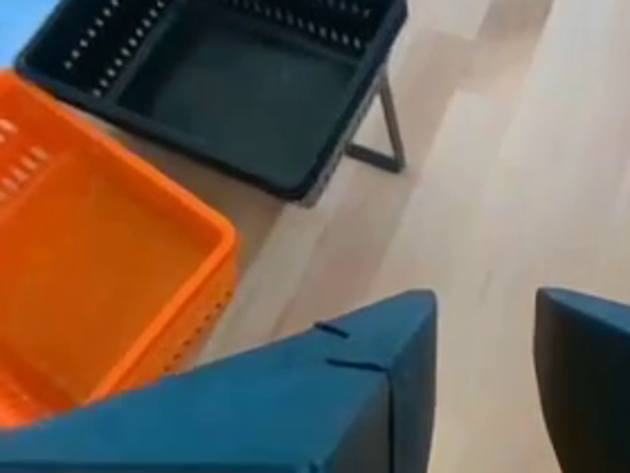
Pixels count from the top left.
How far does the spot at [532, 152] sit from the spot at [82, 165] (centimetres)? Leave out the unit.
32.1

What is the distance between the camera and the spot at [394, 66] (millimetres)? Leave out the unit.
590

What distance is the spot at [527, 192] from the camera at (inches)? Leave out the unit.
20.6

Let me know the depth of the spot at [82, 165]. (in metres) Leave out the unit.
0.384

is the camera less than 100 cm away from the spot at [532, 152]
yes

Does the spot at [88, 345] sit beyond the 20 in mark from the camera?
no

